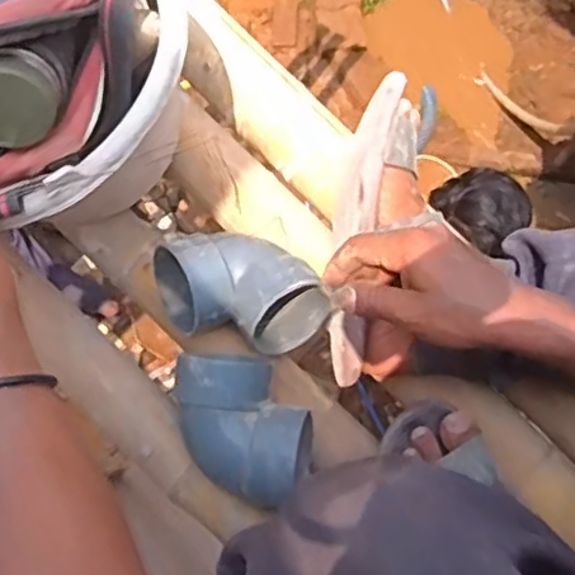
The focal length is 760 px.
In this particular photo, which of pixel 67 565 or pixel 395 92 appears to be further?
pixel 395 92

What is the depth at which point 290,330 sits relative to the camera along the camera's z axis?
67.4 centimetres

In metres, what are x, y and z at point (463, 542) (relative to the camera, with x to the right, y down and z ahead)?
(0.058, 0.083, 0.251)

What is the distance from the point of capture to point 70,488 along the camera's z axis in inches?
15.15

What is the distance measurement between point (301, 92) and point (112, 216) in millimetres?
213

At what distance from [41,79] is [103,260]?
0.27 metres

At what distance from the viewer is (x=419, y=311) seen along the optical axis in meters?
0.46

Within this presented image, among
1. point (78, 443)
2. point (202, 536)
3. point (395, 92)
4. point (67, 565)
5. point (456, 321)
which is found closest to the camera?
point (67, 565)

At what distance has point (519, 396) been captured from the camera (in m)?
0.66

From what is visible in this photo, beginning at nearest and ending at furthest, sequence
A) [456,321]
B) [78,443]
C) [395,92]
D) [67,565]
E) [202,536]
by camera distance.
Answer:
1. [67,565]
2. [78,443]
3. [456,321]
4. [395,92]
5. [202,536]

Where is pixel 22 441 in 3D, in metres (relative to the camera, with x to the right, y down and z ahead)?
(-0.134, 0.077, 0.393)

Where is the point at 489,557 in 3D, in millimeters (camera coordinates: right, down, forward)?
(66, 88, 250)

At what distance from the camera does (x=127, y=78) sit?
1.745 ft

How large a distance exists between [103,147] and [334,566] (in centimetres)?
35.4

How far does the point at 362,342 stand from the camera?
2.010 ft

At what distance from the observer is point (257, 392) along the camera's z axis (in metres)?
0.61

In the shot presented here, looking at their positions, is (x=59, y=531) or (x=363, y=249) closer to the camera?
(x=59, y=531)

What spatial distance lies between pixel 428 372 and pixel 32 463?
377 millimetres

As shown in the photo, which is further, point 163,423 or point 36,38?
point 163,423

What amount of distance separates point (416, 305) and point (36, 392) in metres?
0.22

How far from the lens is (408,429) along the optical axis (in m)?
0.65

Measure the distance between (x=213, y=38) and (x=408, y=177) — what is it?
24.9 centimetres

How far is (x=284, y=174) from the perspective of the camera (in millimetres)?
715
